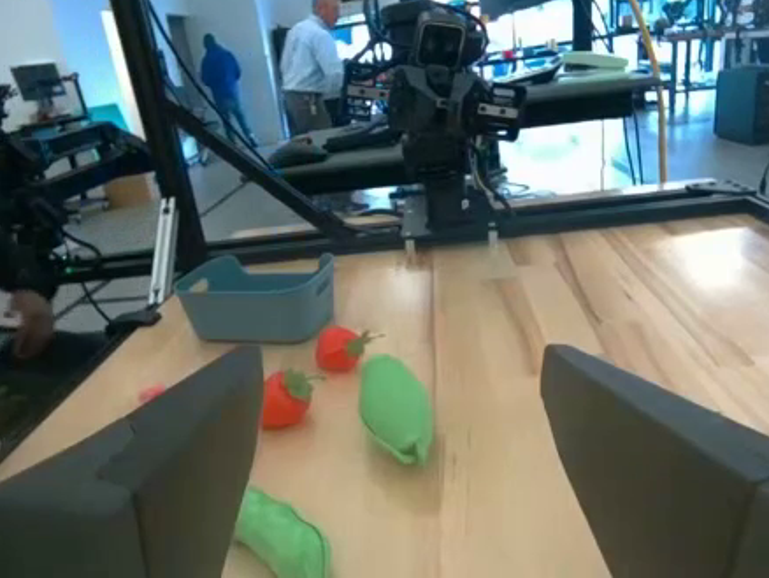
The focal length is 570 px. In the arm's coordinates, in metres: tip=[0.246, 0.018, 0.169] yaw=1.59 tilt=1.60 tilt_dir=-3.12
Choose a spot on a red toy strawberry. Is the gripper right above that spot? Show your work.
Red toy strawberry: pixel (339, 348)
Going straight down, the gripper lands: below the image
Gap right in the image ~ -0.051 m
Gap up in the image ~ 0.342 m
Image right, in the arm's axes = (cos(yaw), sin(yaw)) = (cos(1.59), sin(1.59)) = (-0.019, 1.000)
Image up, in the arm's axes = (-sin(yaw), cos(yaw)) = (-1.000, -0.019)
Move = gap right * image right + gap up * image up = -0.051 * (-0.019, 1.000) + 0.342 * (-1.000, -0.019) = (-0.341, -0.057) m
Target = tip + move = (0.246, 0.018) + (-0.341, -0.057) = (-0.095, -0.039) m
Distance to move = sqrt((-0.341)**2 + (-0.057)**2) = 0.346 m
Lined up (within 0.02 m)? 0.346 >= 0.02, so no
